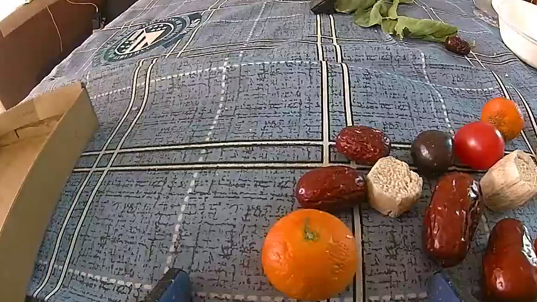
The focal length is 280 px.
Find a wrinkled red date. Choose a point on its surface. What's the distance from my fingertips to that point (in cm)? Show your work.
Where the fingertips would meet: pixel (310, 262), depth ≈ 13.1 cm
Wrinkled red date: pixel (362, 144), depth ≈ 14.3 cm
Ahead = object depth − fingertip depth = 14.3 − 13.1 = 1.2 cm
Right of the fingertips ≈ 2.7 cm
Down from the fingertips ≈ -5.8 cm
Straight-line distance = √(ahead² + right² + down²) = √(1.2² + 2.7² + (-5.8)²) = 6.5 cm
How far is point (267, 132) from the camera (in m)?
0.165
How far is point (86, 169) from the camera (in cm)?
15.0
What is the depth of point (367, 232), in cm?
12.7
